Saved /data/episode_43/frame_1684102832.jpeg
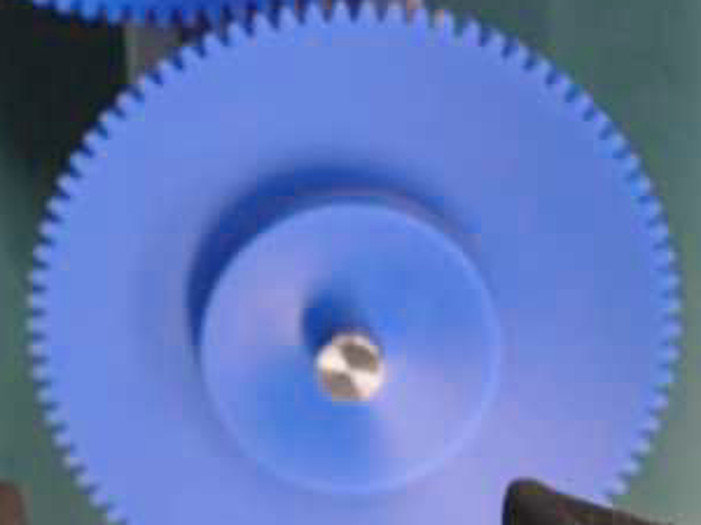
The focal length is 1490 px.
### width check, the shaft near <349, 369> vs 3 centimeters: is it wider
Nope

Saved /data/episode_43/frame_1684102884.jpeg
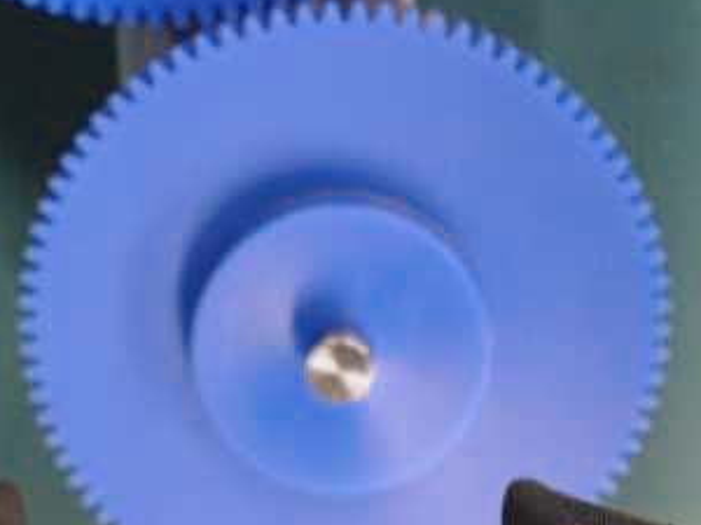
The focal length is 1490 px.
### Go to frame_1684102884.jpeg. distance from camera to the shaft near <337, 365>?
26.7 centimeters

